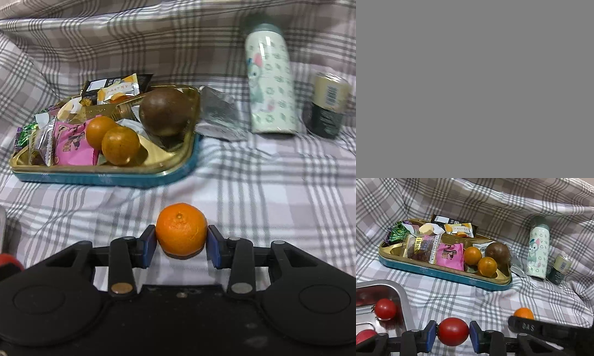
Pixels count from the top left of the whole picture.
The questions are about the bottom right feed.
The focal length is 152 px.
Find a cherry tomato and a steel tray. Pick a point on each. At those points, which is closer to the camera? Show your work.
Cherry tomato: pixel (453, 331), depth ~ 13.6 cm
Steel tray: pixel (401, 290), depth ~ 22.0 cm
Compare the depths: 13.6 < 22.0
Closer to the camera: cherry tomato
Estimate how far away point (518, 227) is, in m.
0.426
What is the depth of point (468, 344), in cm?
21.8
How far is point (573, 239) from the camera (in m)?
0.352
